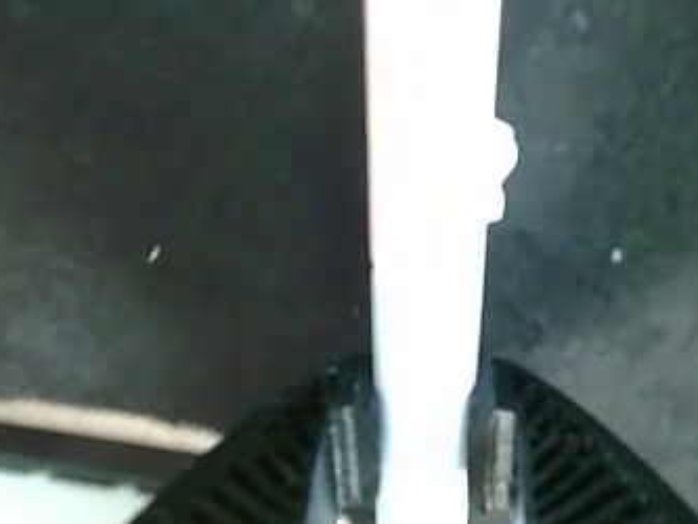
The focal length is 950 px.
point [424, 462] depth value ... 5.4 inches
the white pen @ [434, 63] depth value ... 3.9 inches
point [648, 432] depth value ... 6.1 inches
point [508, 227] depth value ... 5.3 inches
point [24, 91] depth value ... 5.7 inches
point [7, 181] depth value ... 6.1 inches
